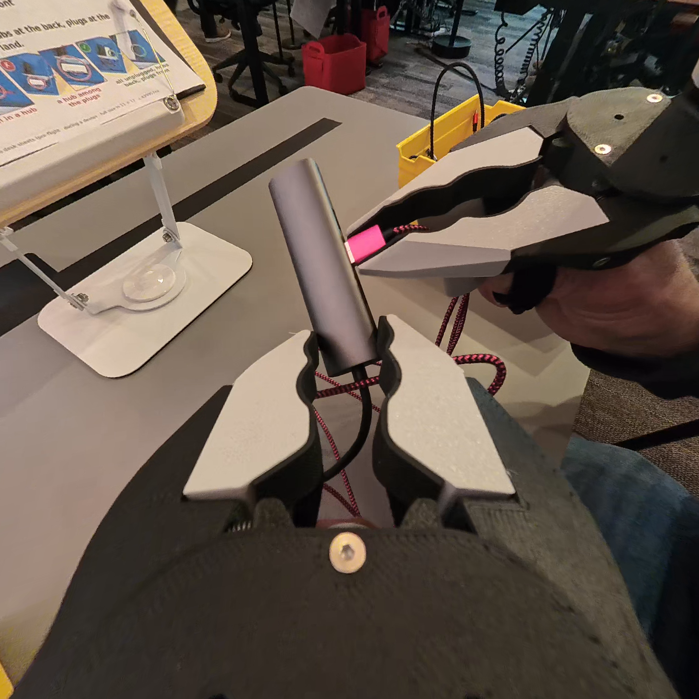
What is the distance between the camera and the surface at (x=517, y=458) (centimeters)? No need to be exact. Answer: About 7 cm.
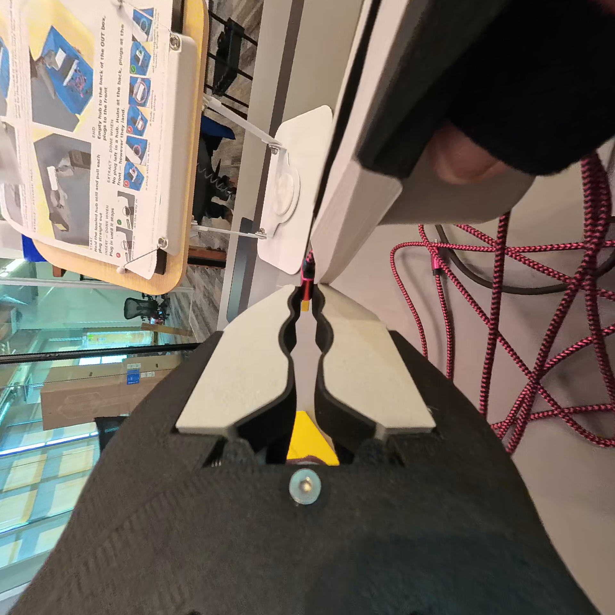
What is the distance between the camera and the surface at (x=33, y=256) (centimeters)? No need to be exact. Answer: About 126 cm.
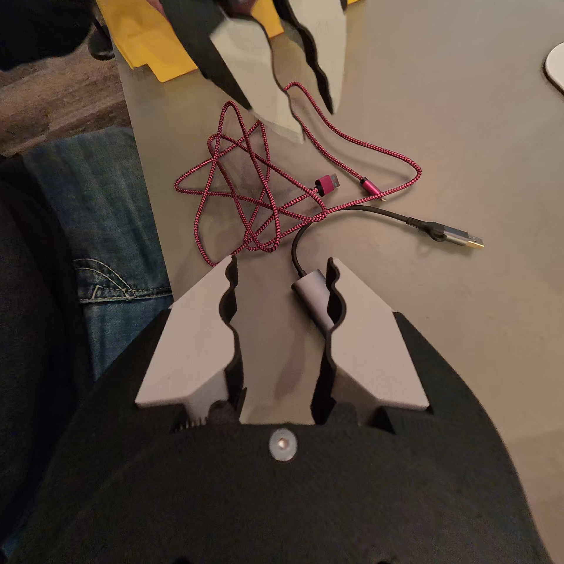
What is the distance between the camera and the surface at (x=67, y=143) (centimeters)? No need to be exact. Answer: About 28 cm.
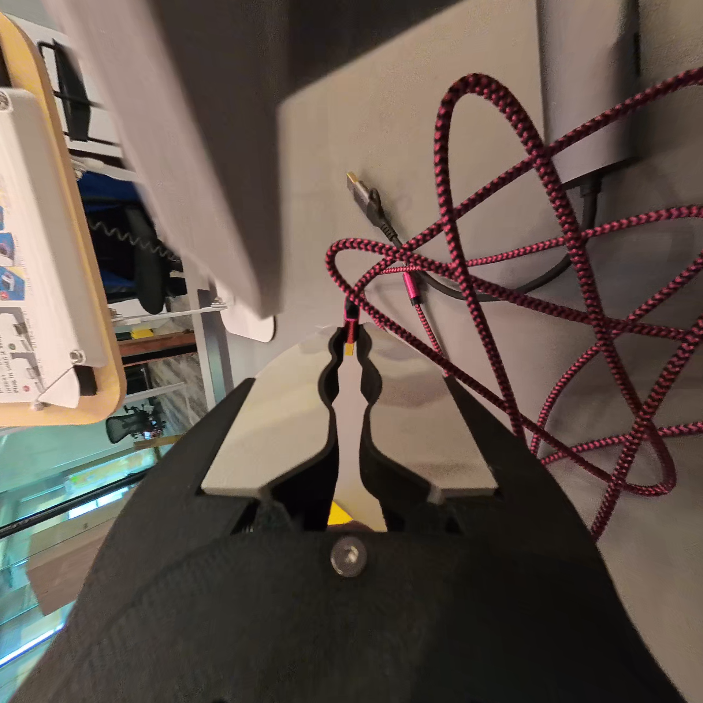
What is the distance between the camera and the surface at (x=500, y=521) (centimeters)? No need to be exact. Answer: About 6 cm.
